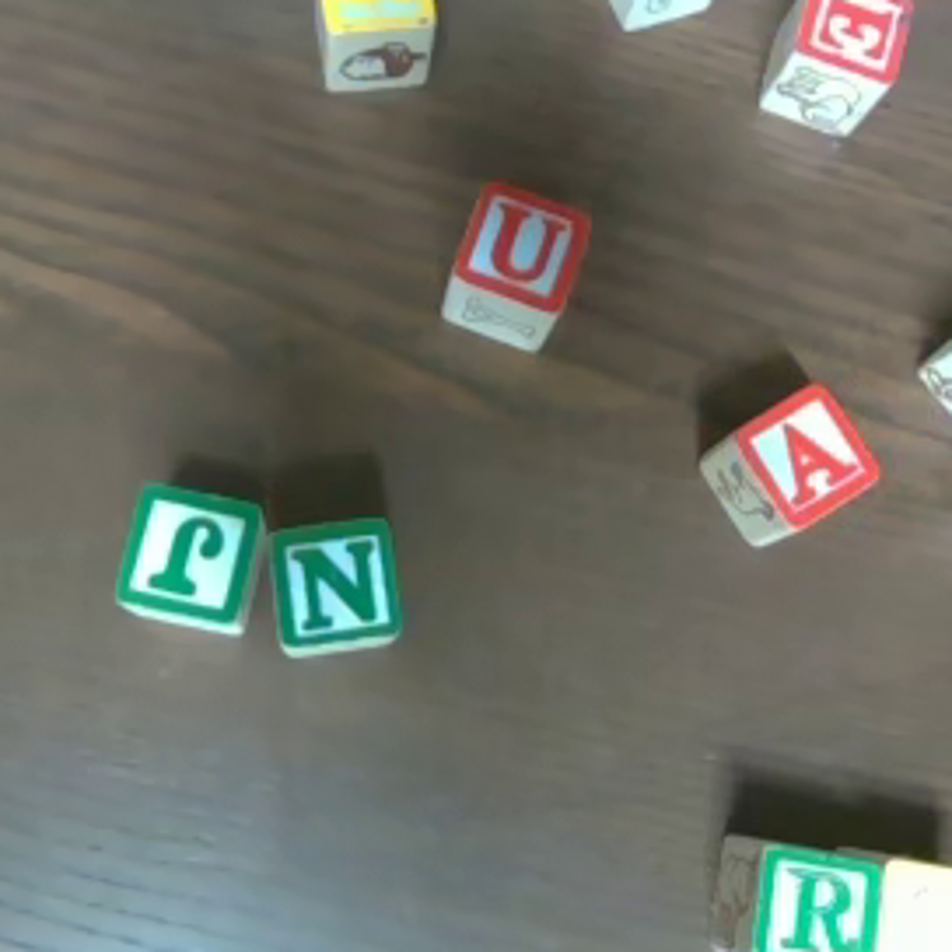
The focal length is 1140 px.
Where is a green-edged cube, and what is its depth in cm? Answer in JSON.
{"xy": [792, 897], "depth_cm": 27.1}
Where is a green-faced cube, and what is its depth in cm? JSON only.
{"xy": [194, 533], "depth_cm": 27.3}
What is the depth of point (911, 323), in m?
0.336
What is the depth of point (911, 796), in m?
0.307
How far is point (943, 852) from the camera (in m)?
0.304
